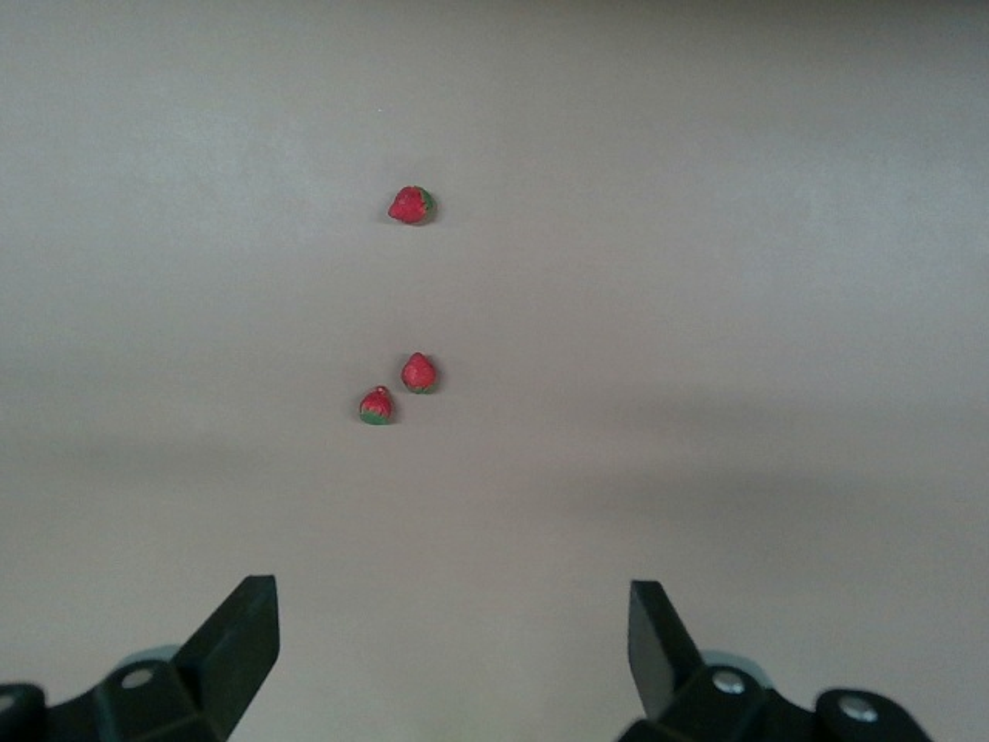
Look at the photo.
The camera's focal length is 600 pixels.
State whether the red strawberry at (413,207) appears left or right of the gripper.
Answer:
left
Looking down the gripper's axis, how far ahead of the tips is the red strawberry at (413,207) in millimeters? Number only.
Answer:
387
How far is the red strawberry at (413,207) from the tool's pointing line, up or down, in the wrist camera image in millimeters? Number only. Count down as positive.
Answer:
-163
